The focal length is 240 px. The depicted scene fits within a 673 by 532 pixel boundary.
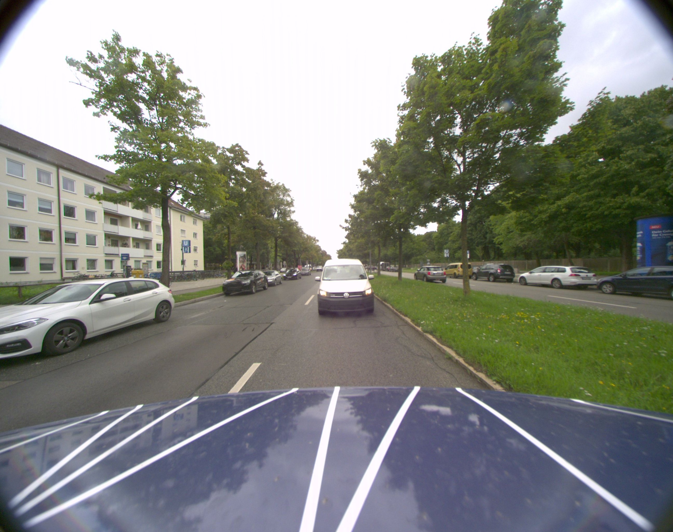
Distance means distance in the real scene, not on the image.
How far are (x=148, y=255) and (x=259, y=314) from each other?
39.9m

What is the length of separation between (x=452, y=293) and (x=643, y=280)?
8.30m

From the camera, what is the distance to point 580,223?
1803 centimetres

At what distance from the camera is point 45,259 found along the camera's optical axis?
23.7 m

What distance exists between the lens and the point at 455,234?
233ft

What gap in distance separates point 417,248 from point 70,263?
2729 inches

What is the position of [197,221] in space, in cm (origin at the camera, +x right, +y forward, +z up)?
(-3019, 5079, 1012)

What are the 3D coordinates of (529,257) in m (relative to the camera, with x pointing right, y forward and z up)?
(38.98, 48.08, 2.26)

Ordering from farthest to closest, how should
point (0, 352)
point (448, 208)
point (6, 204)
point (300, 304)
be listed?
point (6, 204) → point (300, 304) → point (448, 208) → point (0, 352)

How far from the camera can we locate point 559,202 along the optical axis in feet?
61.3

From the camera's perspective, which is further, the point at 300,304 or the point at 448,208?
the point at 300,304

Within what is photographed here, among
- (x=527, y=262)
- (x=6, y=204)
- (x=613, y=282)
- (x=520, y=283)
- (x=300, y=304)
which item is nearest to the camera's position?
(x=300, y=304)

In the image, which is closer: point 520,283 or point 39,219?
point 520,283

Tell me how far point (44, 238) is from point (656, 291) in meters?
45.8

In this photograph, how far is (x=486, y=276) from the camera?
22365 mm

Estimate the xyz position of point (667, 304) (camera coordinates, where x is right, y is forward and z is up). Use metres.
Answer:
(13.06, 9.37, -1.41)

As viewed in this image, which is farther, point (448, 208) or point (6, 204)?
point (6, 204)

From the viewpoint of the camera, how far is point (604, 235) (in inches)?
896

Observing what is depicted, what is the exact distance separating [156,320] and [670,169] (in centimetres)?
1981

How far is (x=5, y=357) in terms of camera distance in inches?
159

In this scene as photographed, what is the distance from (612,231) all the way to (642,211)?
6.91 m

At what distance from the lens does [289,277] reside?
30315 mm

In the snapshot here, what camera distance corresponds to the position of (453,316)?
6090mm
